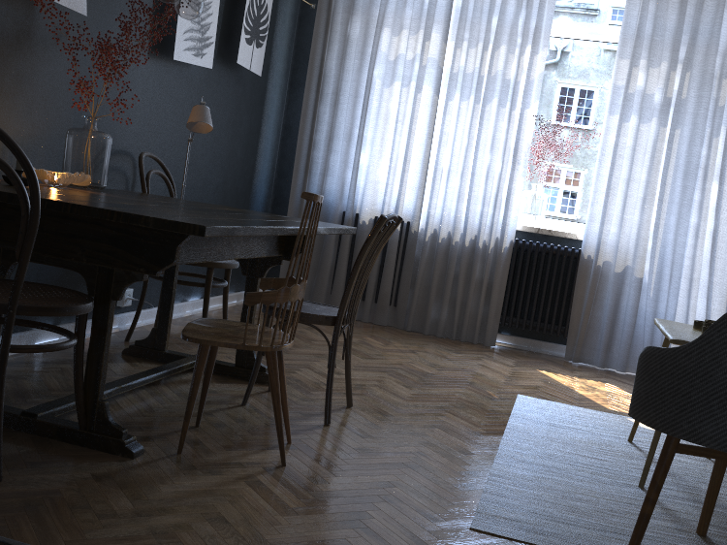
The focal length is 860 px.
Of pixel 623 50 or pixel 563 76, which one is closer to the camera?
pixel 623 50

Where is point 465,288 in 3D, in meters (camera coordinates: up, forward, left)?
(-0.11, 5.82, -0.69)

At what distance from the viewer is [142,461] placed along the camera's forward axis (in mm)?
2516

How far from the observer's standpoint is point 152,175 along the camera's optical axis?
451 centimetres

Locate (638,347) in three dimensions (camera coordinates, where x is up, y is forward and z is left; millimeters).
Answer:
(-483, 5550, -1765)

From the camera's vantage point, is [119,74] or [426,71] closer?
[119,74]

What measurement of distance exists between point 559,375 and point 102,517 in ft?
11.5

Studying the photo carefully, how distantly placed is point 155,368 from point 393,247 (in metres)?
2.73

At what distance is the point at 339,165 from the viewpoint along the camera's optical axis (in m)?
5.97

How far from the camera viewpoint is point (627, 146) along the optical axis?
18.1ft

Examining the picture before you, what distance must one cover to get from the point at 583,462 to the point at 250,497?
4.76 feet

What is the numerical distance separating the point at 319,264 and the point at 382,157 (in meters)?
0.87

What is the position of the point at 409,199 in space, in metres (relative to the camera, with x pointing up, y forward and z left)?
(0.50, 5.91, -0.32)

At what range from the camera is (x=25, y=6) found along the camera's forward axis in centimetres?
331

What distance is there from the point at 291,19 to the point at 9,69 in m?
3.10

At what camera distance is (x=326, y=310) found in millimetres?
3378

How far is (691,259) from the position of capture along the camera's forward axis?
5.42 metres

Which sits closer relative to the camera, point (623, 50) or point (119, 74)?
point (119, 74)

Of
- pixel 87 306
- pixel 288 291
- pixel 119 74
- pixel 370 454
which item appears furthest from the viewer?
pixel 119 74

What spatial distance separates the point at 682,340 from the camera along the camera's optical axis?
9.65 ft

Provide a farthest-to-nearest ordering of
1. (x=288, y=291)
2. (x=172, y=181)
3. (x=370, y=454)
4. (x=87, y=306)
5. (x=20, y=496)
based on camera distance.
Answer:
(x=172, y=181), (x=370, y=454), (x=288, y=291), (x=87, y=306), (x=20, y=496)

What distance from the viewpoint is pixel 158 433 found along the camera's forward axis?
2.79 meters

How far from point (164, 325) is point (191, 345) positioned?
0.48 m
